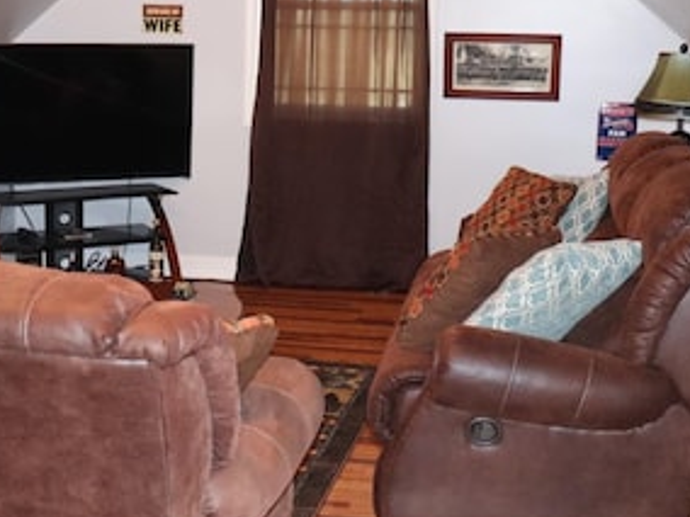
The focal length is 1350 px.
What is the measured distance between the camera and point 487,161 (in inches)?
290

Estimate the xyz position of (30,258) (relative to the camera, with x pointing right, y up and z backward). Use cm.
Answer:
(-161, 0, -683)

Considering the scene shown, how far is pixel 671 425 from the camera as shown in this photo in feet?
12.4

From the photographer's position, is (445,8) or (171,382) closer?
(171,382)

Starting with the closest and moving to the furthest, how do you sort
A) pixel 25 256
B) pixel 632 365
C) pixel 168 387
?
pixel 168 387
pixel 632 365
pixel 25 256

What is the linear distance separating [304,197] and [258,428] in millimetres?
4432

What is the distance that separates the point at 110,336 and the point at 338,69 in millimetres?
5018

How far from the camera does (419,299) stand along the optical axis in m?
4.59

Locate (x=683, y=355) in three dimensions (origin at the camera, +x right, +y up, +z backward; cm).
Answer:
(90, -26, -373)

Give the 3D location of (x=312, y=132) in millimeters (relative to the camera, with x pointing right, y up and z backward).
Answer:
(-181, 684, -7365)

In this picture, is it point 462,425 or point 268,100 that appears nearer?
point 462,425

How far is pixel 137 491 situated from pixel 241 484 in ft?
0.98

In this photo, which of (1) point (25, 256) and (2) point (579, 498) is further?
(1) point (25, 256)

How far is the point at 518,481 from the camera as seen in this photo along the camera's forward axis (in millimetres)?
3759

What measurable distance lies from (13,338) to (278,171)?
498 cm

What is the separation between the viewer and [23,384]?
2.50m

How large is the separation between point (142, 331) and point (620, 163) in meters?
3.05

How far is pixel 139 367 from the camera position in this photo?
2.45 m

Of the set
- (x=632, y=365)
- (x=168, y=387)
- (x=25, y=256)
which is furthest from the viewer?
(x=25, y=256)

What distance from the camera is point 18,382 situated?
8.20 ft

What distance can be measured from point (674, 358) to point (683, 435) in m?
0.22

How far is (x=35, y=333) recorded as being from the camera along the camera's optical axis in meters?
2.46

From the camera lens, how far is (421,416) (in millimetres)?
3723
